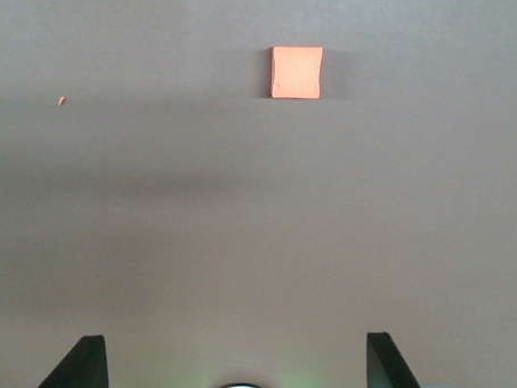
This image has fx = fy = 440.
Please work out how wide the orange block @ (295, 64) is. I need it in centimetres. 6.0
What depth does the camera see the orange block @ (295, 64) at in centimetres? 56.6
